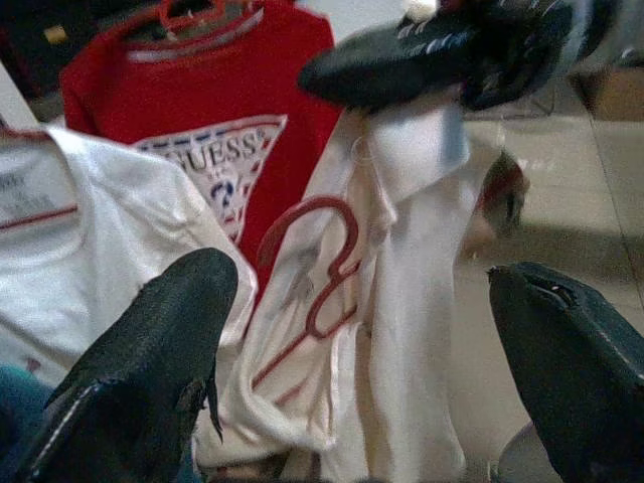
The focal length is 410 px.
In camera coordinates, point [391, 347] has a depth of 27 cm.
In camera coordinates, point [345, 50] has a depth of 18 cm.
In camera coordinates, point [123, 260] has a depth of 39 cm.
In camera coordinates, point [423, 97] has a depth of 19 cm.
